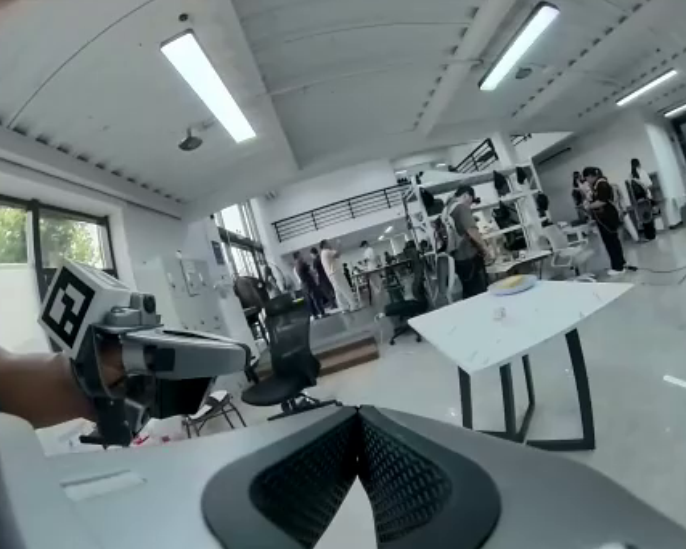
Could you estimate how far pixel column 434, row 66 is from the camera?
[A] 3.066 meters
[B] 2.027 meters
[B] 2.027 meters

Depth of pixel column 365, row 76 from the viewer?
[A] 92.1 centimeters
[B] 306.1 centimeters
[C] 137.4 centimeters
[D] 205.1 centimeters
[D] 205.1 centimeters

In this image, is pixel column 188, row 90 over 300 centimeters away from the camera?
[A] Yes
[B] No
[B] No

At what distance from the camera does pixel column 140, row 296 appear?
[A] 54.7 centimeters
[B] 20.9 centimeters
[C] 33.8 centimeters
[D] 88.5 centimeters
[B] 20.9 centimeters

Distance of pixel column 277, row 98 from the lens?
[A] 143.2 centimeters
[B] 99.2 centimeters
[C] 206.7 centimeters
[C] 206.7 centimeters

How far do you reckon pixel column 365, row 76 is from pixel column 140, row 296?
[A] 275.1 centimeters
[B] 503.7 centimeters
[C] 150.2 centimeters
[A] 275.1 centimeters

